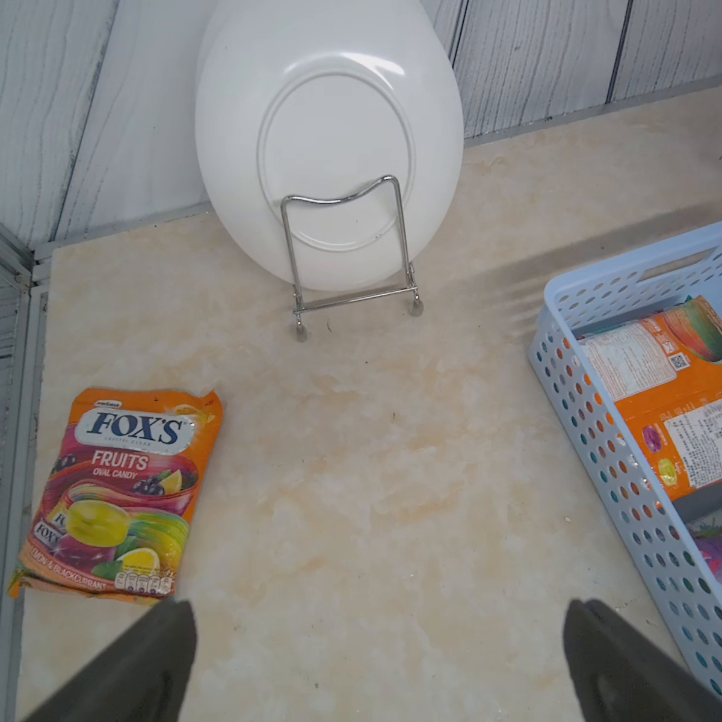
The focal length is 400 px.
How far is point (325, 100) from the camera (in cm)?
26.3
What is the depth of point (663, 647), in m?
0.276
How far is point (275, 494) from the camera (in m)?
0.329
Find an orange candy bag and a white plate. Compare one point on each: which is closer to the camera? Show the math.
Orange candy bag: pixel (106, 543), depth ≈ 29.8 cm
White plate: pixel (326, 83), depth ≈ 25.8 cm
Depths: 25.8 < 29.8
Closer to the camera: white plate
